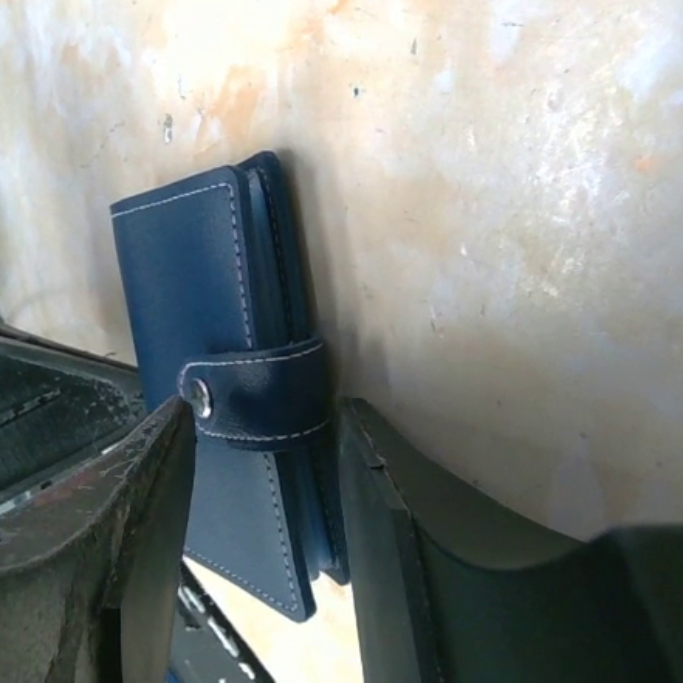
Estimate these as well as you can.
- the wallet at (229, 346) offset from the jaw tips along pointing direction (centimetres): 1.4
